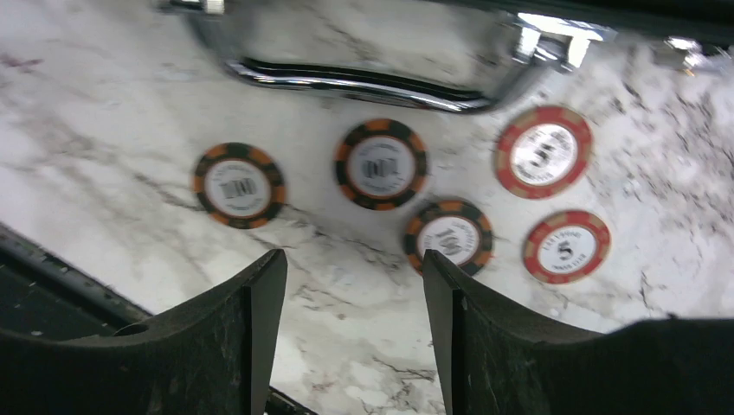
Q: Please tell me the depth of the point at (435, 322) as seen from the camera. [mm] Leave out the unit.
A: 120
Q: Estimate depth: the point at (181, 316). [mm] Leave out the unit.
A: 82
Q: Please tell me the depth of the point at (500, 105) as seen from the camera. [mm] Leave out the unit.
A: 139
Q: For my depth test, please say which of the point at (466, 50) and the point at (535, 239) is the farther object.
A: point at (535, 239)
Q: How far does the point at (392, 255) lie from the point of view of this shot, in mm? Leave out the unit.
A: 180
